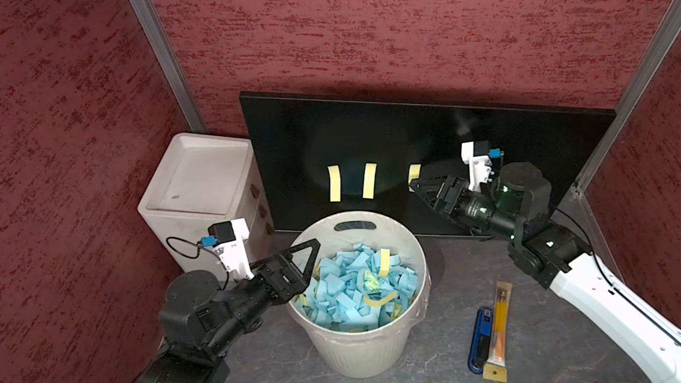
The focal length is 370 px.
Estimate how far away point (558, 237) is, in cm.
53.1
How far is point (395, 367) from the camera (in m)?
0.856
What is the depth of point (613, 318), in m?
0.466
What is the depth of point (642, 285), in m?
0.983
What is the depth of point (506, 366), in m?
0.854
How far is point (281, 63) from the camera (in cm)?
95.0
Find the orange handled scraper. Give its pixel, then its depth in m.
(496, 370), 0.845 m
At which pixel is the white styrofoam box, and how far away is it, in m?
(202, 182), 0.891 m
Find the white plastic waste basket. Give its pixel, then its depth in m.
(363, 300), 0.713 m
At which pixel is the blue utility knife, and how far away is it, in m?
(479, 348), 0.861 m
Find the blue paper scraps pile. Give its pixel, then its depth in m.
(364, 288), 0.738 m
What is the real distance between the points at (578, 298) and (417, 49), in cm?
69.0
